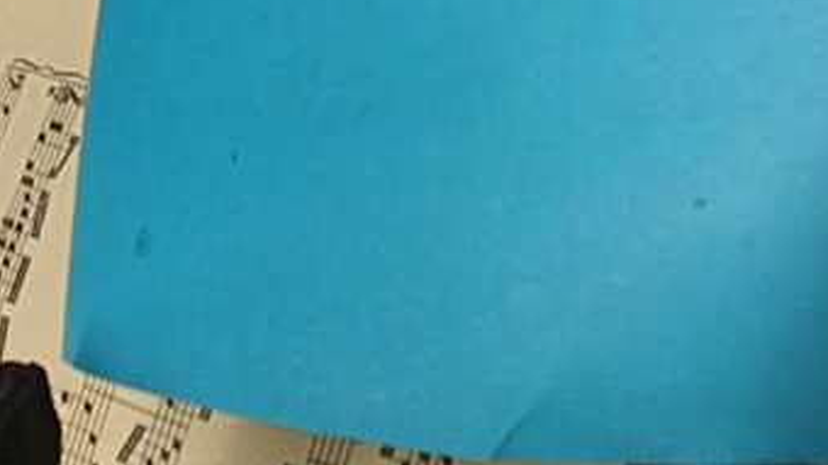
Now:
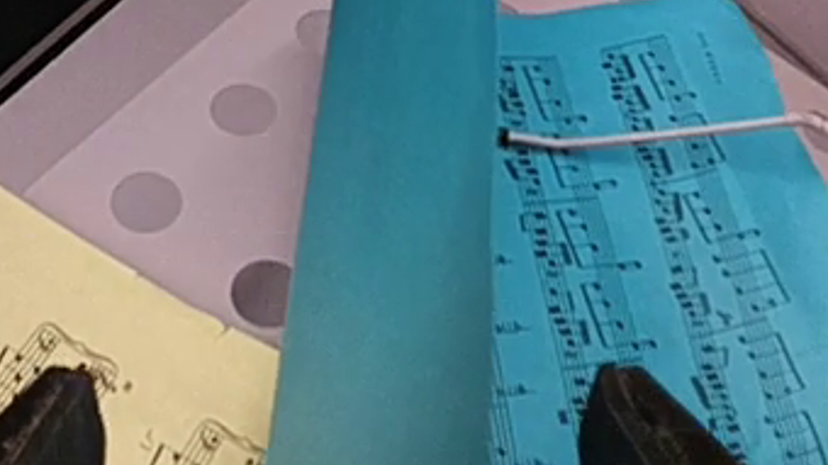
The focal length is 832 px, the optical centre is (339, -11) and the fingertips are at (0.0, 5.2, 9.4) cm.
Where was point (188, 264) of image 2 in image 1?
out of view
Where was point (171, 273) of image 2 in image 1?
out of view
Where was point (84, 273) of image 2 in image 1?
out of view
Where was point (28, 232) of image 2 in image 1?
out of view
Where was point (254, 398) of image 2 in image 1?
[50, 22]
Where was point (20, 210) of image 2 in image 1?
out of view
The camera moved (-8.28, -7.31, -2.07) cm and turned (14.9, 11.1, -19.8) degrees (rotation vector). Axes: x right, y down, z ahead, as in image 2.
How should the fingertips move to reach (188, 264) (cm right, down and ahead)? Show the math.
Match in image 1: out of view, so can't triangulate
Depth ~ 20.4 cm
Right of the camera ~ -3.9 cm
Down from the camera ~ 7.1 cm
Offset = (right, down, depth) - fingertips = (-3.9, 7.1, 20.4) - (0.0, 5.2, 9.4) = (-3.9, 1.9, 11.0) cm
Would the fingertips close on that exact spot? no
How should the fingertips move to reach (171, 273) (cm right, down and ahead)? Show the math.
Match in image 1: out of view, so can't triangulate
Depth ~ 20.1 cm
Right of the camera ~ -4.3 cm
Down from the camera ~ 7.3 cm
Offset = (right, down, depth) - fingertips = (-4.3, 7.3, 20.1) - (0.0, 5.2, 9.4) = (-4.3, 2.1, 10.7) cm
Would the fingertips close on that exact spot? no
